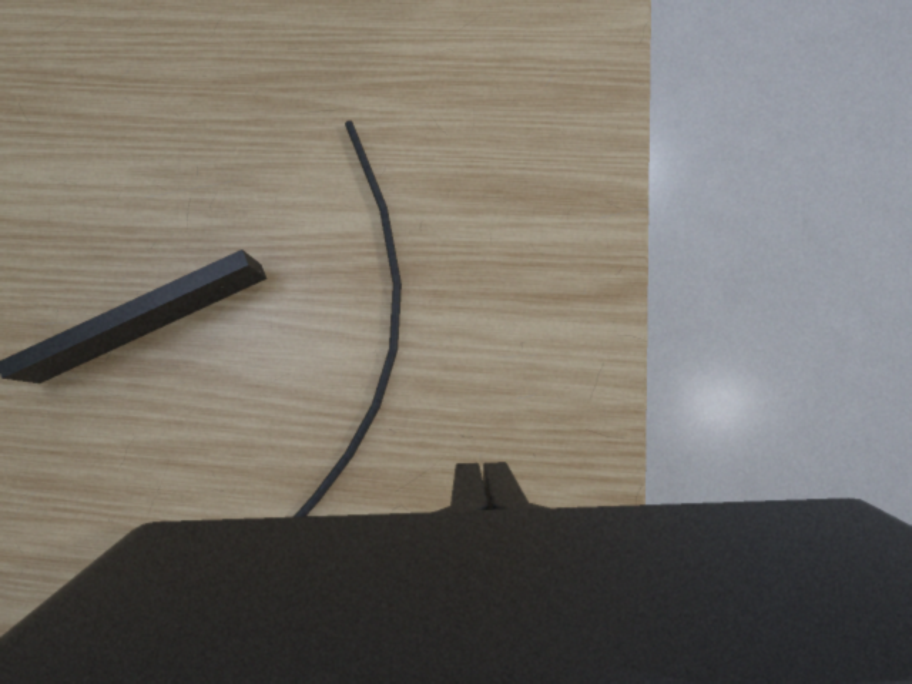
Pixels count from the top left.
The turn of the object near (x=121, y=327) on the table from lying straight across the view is 25 deg.
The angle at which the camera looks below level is 77 deg.
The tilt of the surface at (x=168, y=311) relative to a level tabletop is 89 deg.
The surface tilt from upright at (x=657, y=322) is 90 deg.
